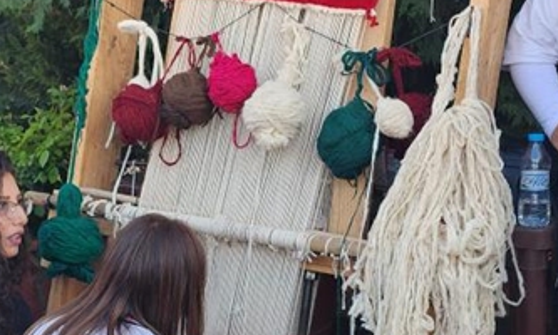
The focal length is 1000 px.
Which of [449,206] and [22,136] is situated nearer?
[449,206]

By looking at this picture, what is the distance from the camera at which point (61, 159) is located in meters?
3.54

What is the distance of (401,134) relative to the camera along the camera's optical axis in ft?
7.49

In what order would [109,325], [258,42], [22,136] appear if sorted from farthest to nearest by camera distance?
[22,136] > [258,42] > [109,325]

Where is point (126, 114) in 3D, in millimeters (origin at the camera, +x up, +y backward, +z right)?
(138, -2599, -398)

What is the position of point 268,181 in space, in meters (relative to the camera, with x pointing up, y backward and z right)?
(-0.04, -2.49, -0.03)

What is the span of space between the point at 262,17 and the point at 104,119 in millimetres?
566

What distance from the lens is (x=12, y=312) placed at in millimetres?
2350

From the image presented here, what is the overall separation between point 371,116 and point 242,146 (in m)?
0.36

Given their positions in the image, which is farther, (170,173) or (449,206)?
(170,173)

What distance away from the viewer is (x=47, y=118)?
3.57m

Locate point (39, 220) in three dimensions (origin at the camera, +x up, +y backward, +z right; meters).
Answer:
(-0.19, -3.59, -0.87)

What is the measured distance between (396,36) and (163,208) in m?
1.03

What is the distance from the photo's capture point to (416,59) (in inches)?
94.0

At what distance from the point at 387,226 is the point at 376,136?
23 cm

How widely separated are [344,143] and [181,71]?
0.55m

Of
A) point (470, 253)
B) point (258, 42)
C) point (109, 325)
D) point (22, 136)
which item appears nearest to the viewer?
point (109, 325)

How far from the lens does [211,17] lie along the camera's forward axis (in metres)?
2.66

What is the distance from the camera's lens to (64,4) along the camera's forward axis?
3351mm

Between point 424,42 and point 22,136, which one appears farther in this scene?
point 22,136

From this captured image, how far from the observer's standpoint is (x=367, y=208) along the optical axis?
2.43m

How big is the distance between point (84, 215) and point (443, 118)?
1.01 meters

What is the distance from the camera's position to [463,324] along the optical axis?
7.04ft
